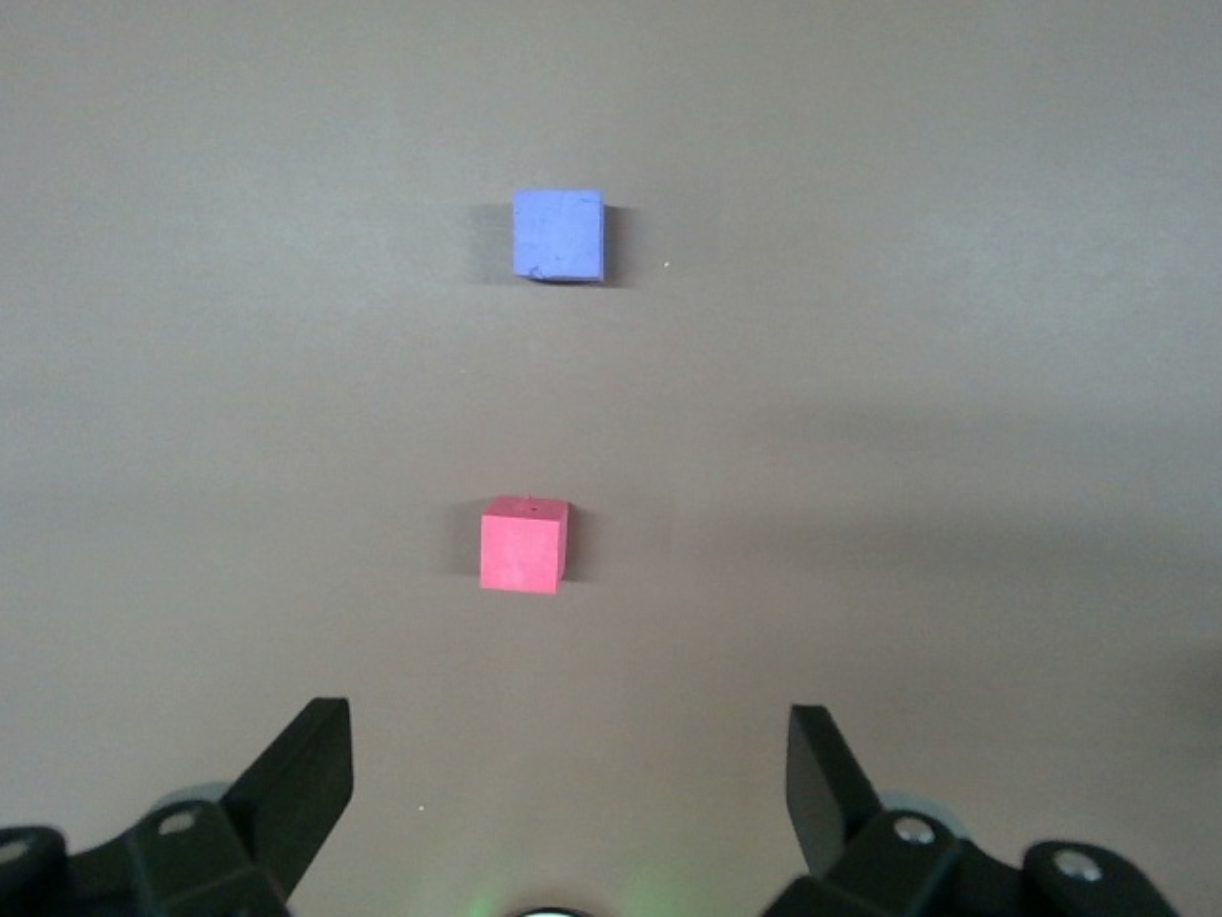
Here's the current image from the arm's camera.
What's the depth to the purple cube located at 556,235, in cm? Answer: It's roughly 51.8 cm from the lens.
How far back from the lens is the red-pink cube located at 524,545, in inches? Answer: It's roughly 22.4 in from the lens.
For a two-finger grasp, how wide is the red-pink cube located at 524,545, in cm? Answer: Maybe 6.7 cm.
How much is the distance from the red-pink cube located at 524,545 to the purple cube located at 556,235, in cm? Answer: I get 22.9 cm.
